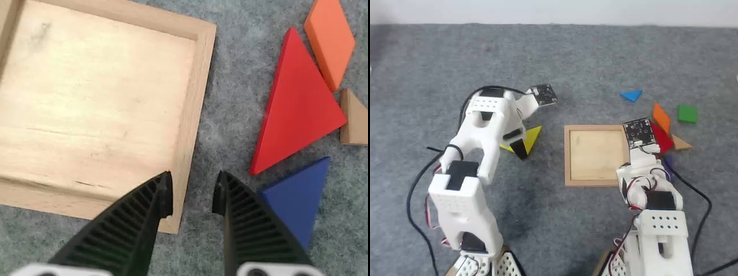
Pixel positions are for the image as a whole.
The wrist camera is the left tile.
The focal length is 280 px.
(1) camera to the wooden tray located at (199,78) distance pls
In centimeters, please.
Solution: 16.8 cm.
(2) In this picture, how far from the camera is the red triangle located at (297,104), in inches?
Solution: 6.7 in.
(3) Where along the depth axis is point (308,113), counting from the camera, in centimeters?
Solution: 17.0 cm.
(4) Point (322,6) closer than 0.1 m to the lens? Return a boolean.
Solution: False
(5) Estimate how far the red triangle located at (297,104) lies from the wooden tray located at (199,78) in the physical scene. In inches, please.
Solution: 2.4 in.
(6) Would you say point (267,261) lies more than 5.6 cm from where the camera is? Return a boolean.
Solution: True
